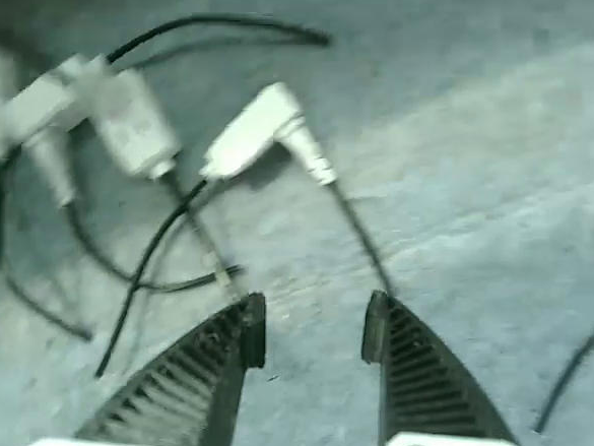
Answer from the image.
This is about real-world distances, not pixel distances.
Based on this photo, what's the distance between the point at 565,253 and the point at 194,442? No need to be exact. 24 cm
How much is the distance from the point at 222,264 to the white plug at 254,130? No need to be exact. 8 cm
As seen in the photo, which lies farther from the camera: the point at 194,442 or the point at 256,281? The point at 256,281
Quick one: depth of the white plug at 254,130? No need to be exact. 24 cm
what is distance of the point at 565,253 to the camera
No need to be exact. 25 cm
